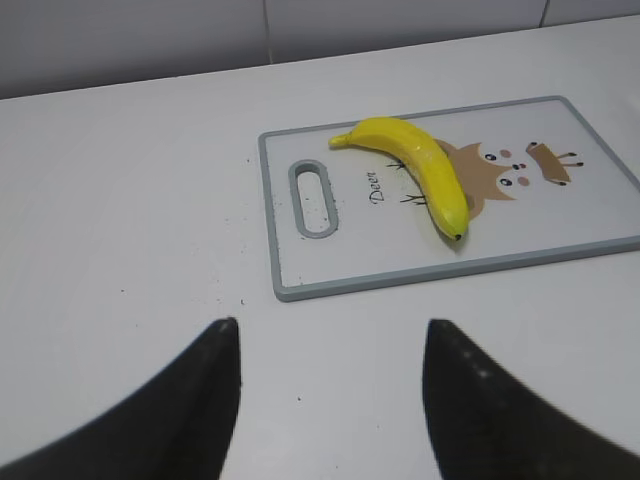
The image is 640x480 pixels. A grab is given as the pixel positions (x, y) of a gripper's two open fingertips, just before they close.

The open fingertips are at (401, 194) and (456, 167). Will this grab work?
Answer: Yes

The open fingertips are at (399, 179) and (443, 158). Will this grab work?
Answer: Yes

